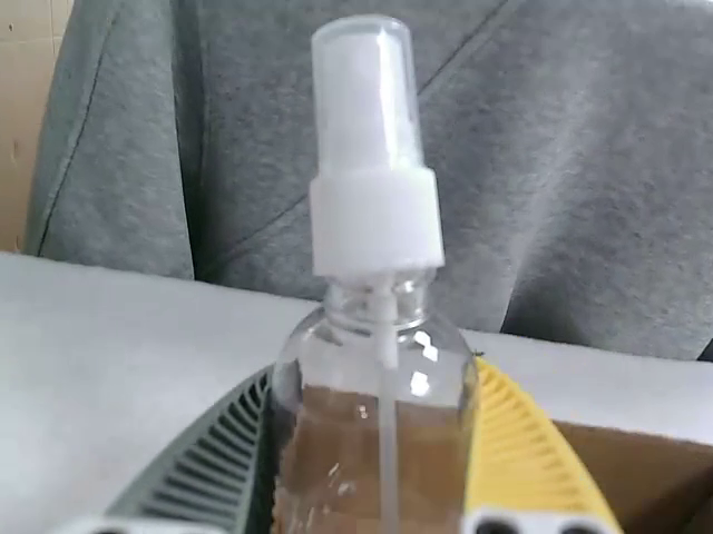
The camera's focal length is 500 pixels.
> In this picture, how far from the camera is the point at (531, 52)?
I'd estimate 235 millimetres.
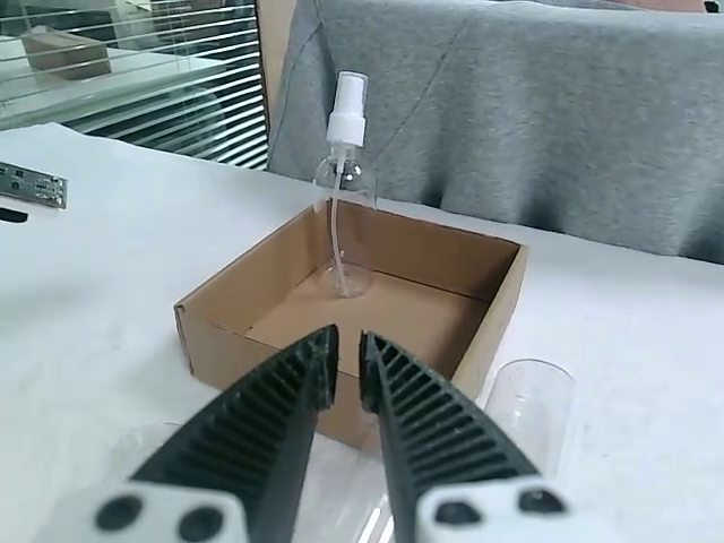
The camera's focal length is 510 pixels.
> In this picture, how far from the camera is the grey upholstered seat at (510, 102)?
I'd estimate 421 millimetres.
